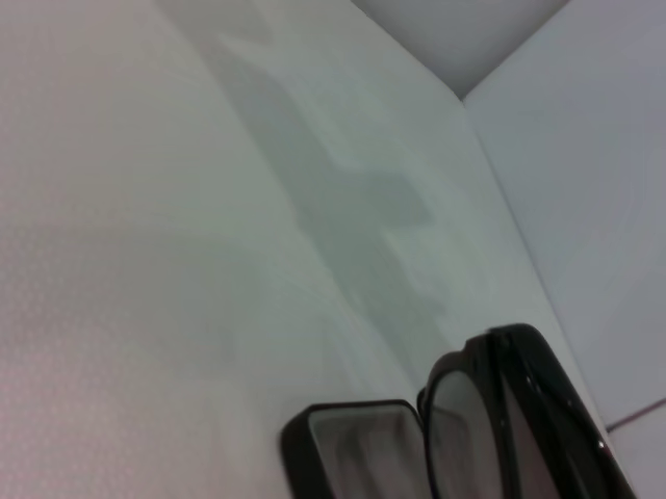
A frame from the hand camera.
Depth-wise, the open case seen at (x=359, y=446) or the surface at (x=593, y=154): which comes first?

The open case seen at (x=359, y=446).

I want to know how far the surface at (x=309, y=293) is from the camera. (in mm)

241 mm.

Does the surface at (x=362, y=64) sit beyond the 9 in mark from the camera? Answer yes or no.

Yes.

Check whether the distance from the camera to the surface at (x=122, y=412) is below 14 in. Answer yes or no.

Yes.

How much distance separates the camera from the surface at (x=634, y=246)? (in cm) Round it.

44 cm.

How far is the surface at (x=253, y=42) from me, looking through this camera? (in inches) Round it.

13 in.

